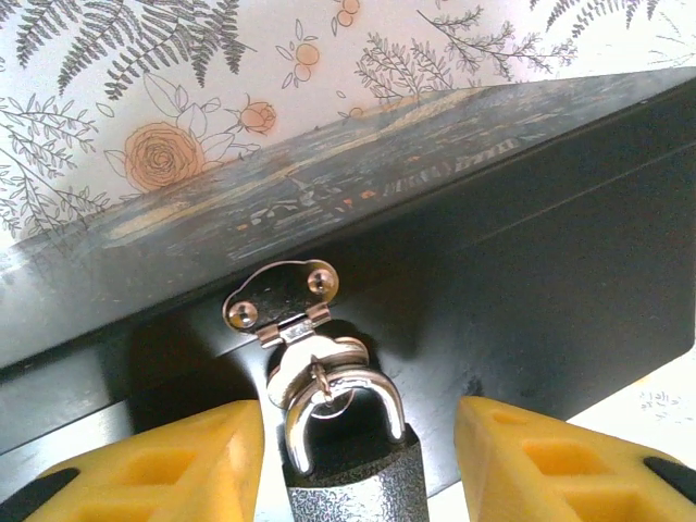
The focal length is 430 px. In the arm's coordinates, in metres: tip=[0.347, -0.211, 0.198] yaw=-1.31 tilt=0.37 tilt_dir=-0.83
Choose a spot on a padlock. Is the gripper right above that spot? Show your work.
Padlock: at (348, 484)
Going straight down, the gripper lands at: (349, 398)
Gap right in the picture ≈ -0.004 m
Gap up in the picture ≈ -0.014 m
Picture right, in the arm's axes = (cos(yaw), sin(yaw)) = (cos(-1.31), sin(-1.31)) = (0.258, -0.966)
Picture up, in the arm's axes = (-sin(yaw), cos(yaw)) = (0.966, 0.258)
Move = gap right × picture right + gap up × picture up = -0.004 × (0.258, -0.966) + (-0.014) × (0.966, 0.258) = (-0.015, 0.000) m
Goal = tip + move = (0.347, -0.211) + (-0.015, 0.000) = (0.332, -0.211) m
Length of the move = √((-0.015)² + 0.000²) = 0.015 m
Lined up (within 0.02 m)? 0.015 < 0.02, so yes
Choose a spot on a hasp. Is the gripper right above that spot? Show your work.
Hasp: at (283, 296)
Going straight down, the gripper lands at: (349, 398)
Gap right in the picture ≈ -0.014 m
Gap up in the picture ≈ 0.028 m
Picture right, in the arm's axes = (cos(yaw), sin(yaw)) = (cos(-1.31), sin(-1.31)) = (0.258, -0.966)
Picture up, in the arm's axes = (-sin(yaw), cos(yaw)) = (0.966, 0.258)
Move = gap right × picture right + gap up × picture up = -0.014 × (0.258, -0.966) + 0.028 × (0.966, 0.258) = (0.023, 0.021) m
Goal = tip + move = (0.347, -0.211) + (0.023, 0.021) = (0.370, -0.190) m
Length of the move = √(0.023² + 0.021²) = 0.031 m
Lined up (within 0.02 m)? 0.031 ≥ 0.02, so no
